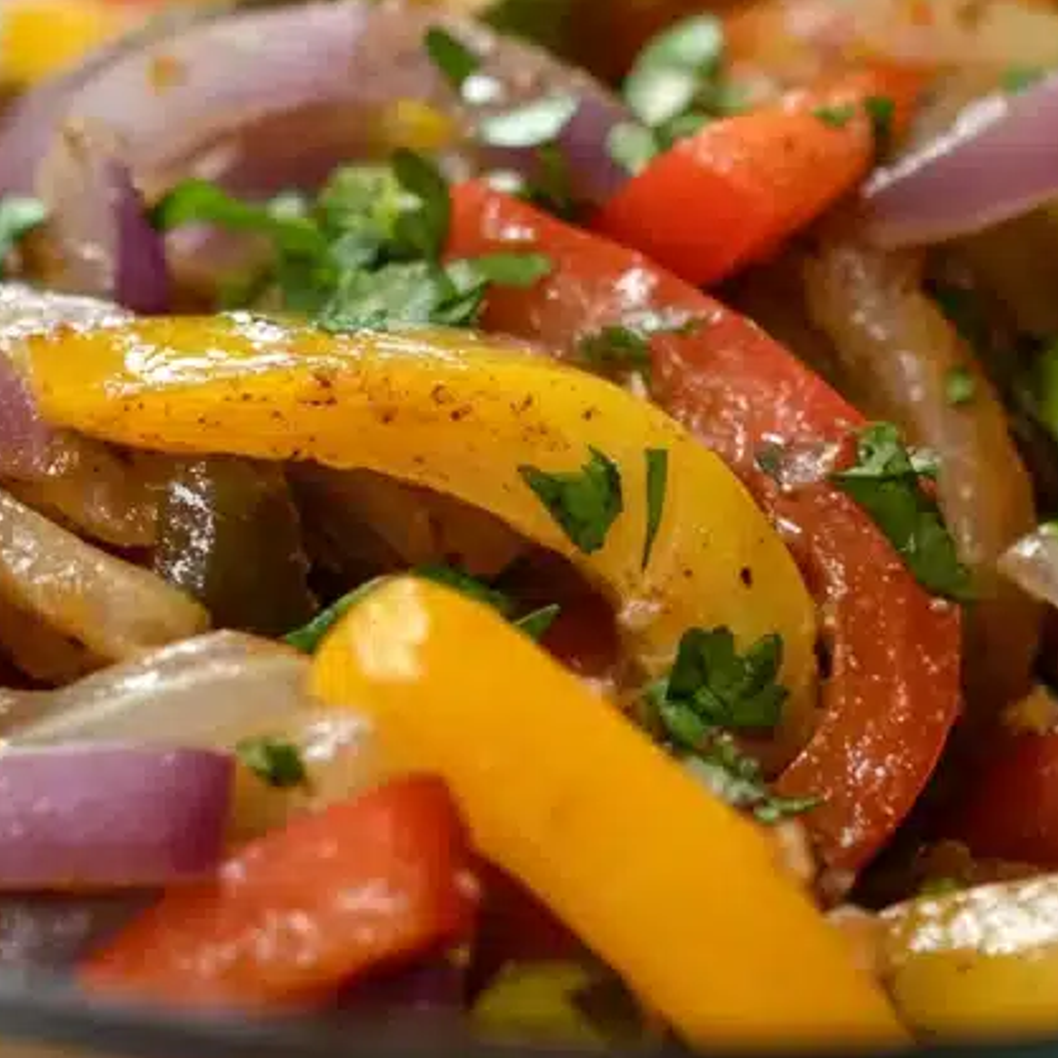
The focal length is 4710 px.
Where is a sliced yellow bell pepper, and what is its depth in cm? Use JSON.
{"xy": [455, 452], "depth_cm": 34.8}
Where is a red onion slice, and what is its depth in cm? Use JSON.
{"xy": [287, 82], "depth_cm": 39.2}
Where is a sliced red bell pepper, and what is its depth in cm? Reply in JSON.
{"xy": [808, 513], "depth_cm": 35.6}
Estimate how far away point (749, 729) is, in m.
0.347
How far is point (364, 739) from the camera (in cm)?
32.4
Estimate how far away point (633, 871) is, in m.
0.317
